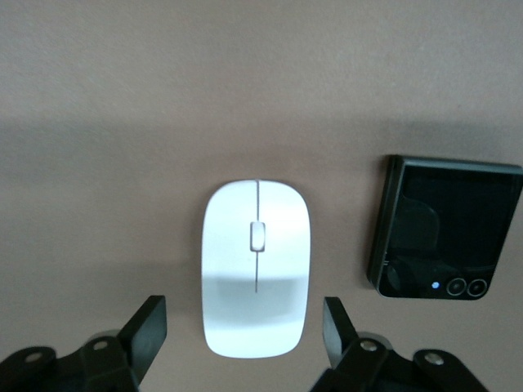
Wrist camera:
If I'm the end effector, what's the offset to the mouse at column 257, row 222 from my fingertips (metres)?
The move is 0.007m to the right, 0.051m up and 0.004m back.
